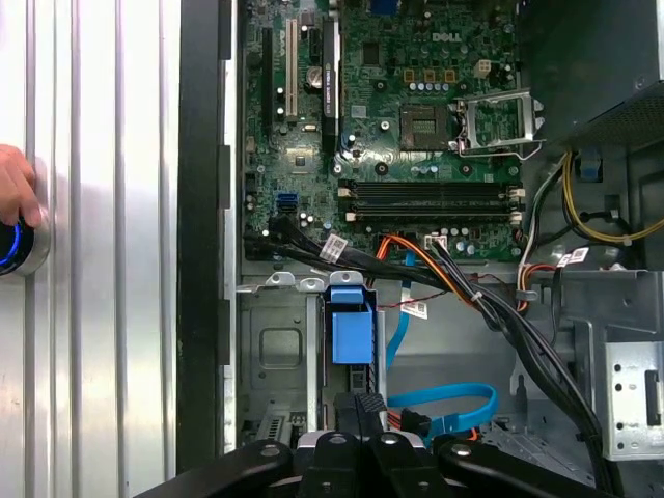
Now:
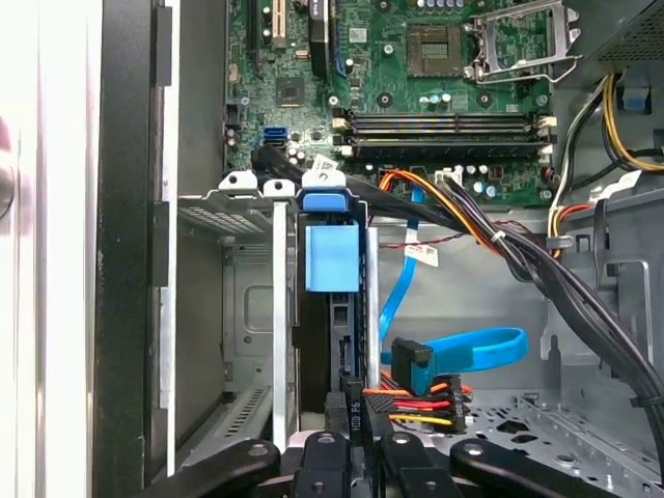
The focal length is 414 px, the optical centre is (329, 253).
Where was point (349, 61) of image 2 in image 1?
[351, 137]
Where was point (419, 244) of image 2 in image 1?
[412, 301]
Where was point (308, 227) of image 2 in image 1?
[334, 314]
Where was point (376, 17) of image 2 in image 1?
[374, 96]
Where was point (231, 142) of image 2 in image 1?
[250, 206]
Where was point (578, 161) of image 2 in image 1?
[543, 222]
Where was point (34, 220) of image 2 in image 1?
[69, 269]
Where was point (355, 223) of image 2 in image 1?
[369, 309]
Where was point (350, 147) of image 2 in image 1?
[353, 214]
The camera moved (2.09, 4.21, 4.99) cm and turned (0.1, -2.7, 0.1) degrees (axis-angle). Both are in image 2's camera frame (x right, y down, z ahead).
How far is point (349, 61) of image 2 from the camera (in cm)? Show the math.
Same point in image 1: (351, 137)
Lens distortion: small
Corrected for the turn = (351, 137) rotated by (-0.1, 2.7, -0.1) degrees = (370, 137)
Disparity in y = 137 - 61 = 76 px
Pixels from centre = 137 - 253 = -116 px
Depth = (focal length * move down - pixels from centre * move ahead) / disparity = (414 * 4.21 - (-116) * 4.99) / 76 = (1742.94 - (-578.84)) / 76 = 2321.78 / 76 = 30.5 cm
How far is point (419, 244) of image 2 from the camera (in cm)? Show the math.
Same point in image 1: (412, 301)
Lens distortion: small
Corrected for the turn = (412, 301) rotated by (-0.1, 2.7, -0.1) degrees = (433, 302)
Disparity in y = 302 - 244 = 58 px
Pixels from centre = 302 - 253 = 49 px
Depth = (focal length * move down - pixels from centre * move ahead) / disparity = (414 * 4.21 - 49 * 4.99) / 58 = (1742.94 - 244.51) / 58 = 1498.43 / 58 = 25.8 cm
